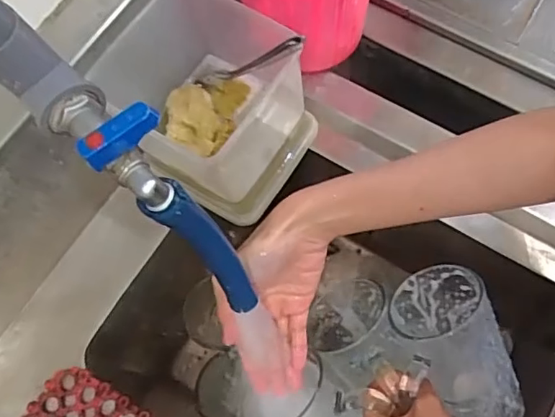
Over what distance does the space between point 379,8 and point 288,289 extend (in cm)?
36.2

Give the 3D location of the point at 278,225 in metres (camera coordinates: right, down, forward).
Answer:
(0.003, 0.012, 0.394)

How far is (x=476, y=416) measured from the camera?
47.9 cm

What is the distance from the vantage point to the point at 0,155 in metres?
0.453

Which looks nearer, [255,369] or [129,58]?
[255,369]

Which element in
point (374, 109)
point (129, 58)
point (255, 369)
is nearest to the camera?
point (255, 369)

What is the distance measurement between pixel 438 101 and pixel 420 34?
0.272 feet

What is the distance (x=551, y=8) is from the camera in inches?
22.95

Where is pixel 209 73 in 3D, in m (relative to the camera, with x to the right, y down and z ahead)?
(-0.067, -0.141, 0.583)

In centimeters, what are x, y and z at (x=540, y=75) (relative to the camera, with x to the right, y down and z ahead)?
(28.7, -14.4, 55.9)

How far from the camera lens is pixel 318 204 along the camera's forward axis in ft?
1.267

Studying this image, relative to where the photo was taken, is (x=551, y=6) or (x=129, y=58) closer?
(x=129, y=58)

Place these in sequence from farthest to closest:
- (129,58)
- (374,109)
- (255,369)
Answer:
1. (374,109)
2. (129,58)
3. (255,369)

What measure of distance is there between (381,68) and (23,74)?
1.523 ft

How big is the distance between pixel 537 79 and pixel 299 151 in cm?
27.1

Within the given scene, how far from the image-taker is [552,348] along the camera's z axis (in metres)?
0.588

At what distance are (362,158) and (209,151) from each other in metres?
0.158

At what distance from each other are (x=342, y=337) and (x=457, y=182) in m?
0.260

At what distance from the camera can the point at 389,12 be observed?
2.017 ft

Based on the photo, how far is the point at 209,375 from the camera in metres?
0.686

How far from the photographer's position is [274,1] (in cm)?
48.4

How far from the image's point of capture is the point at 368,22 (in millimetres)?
619
